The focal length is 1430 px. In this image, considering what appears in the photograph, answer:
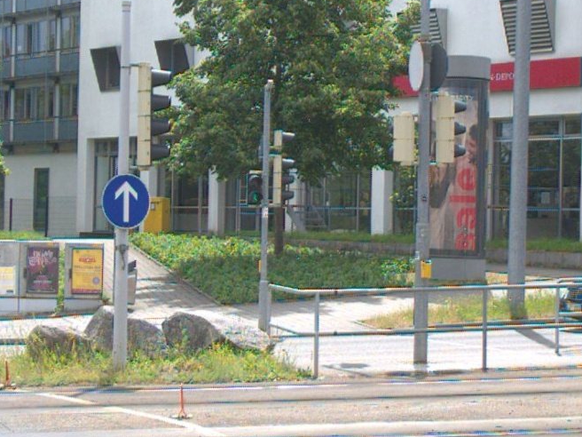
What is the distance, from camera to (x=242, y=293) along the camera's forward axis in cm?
2999

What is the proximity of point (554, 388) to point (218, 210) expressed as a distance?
35.2 meters

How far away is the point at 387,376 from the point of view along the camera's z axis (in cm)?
1686

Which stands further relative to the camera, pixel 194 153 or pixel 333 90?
pixel 194 153

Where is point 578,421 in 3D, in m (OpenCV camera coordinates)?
(2.38, 1.61, 12.02)

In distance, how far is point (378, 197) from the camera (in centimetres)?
4419

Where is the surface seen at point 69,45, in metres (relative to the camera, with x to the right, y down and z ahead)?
(-10.59, -7.89, 68.18)

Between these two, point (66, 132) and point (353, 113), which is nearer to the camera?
point (353, 113)

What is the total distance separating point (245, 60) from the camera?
115 ft

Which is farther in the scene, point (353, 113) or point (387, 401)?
point (353, 113)

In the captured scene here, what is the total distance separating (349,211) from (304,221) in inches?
72.3

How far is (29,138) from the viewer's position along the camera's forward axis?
69.6 meters

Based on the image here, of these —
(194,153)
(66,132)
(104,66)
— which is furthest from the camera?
(66,132)

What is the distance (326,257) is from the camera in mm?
35158

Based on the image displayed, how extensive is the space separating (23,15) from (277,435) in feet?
196

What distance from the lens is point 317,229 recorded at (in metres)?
43.3

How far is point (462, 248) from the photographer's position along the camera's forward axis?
1257 inches

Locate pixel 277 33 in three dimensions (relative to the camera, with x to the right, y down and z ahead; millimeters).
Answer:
(-326, -4112, 33390)

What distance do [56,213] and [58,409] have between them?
5512 cm

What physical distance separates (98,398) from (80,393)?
0.46 m

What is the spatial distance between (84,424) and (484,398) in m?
3.86

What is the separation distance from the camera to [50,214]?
2685 inches

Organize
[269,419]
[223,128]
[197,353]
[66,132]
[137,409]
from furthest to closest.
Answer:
[66,132]
[223,128]
[197,353]
[137,409]
[269,419]
